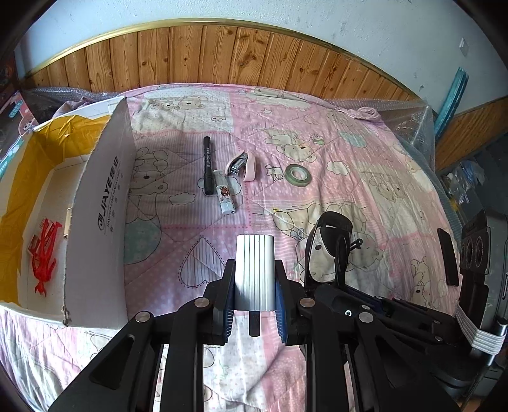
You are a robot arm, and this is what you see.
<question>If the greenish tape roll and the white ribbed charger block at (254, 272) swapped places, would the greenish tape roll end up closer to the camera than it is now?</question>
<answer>Yes</answer>
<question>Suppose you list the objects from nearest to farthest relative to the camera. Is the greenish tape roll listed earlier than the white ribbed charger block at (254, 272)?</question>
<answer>No</answer>
